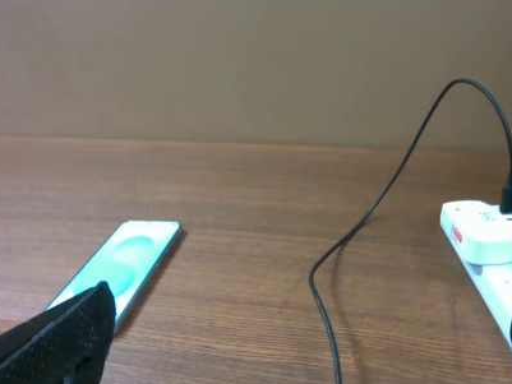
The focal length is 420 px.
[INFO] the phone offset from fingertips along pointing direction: 24 cm
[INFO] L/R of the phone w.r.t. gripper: left
